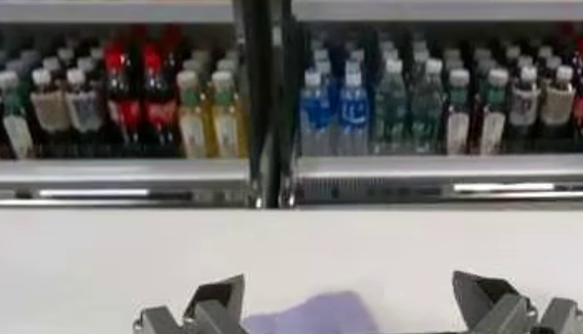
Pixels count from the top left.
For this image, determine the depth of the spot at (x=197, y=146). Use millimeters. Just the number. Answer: 1192
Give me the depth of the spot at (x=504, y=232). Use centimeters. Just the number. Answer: 29.7
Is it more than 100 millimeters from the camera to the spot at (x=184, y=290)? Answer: yes
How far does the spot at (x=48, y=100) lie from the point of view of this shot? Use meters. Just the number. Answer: 1.162
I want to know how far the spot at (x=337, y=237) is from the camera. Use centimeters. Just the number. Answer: 30.2
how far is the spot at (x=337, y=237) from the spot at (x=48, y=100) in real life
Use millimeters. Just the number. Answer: 1007
